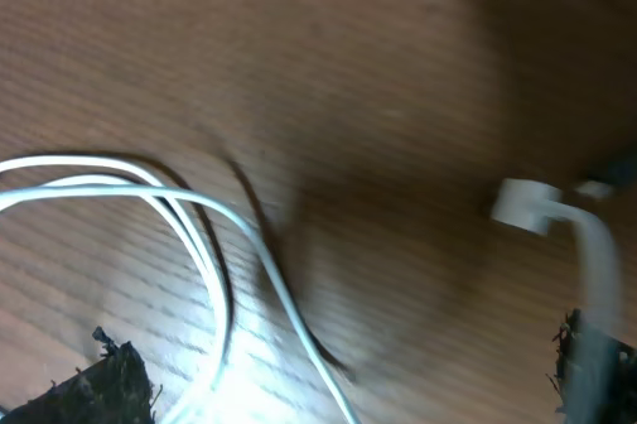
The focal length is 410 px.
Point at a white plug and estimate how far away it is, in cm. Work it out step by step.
Pixel: (517, 212)
Endpoints: (518, 226), (533, 181)
Apparent size = sqrt((533 - 518)**2 + (226 - 181)**2) = 47 px
Physical size ~ 1.6 cm
Distance = focal length * physical size / apparent size = 410 * 1.6 / 47 = 14.0 cm
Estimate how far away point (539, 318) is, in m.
0.142
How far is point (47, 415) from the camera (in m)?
0.066
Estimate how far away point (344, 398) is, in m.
0.146
